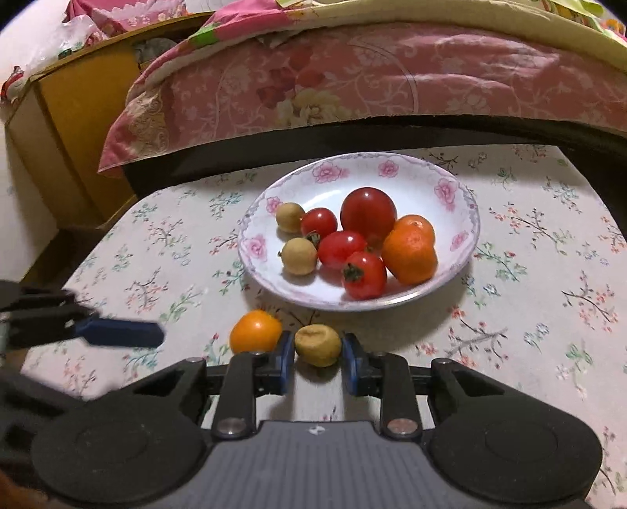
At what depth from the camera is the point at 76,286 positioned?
11.03 inches

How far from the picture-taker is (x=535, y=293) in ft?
0.543

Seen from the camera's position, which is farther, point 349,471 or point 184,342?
point 184,342

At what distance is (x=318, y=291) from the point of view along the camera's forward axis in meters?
0.198

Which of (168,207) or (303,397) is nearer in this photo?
(303,397)

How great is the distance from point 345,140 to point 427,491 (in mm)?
325

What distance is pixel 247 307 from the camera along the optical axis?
0.214 meters

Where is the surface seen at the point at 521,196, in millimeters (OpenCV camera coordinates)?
(204, -76, 232)

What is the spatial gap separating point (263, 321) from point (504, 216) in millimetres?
222

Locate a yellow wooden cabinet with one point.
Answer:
(78, 118)

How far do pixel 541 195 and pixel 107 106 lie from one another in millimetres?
997

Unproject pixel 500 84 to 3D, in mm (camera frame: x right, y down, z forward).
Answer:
(183, -188, 201)

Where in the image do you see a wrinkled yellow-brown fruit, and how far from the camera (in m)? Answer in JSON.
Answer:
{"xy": [318, 345], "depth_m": 0.141}

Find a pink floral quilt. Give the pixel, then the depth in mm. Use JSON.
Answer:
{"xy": [353, 86], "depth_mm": 257}

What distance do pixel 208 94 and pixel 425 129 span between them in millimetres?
270

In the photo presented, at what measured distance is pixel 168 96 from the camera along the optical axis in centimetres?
32.2

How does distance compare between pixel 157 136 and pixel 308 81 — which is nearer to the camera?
pixel 308 81

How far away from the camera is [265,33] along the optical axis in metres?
0.244

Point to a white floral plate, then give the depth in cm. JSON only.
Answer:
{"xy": [333, 188], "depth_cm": 27.5}

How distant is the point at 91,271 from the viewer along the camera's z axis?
292 millimetres

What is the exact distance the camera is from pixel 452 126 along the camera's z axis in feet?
0.831
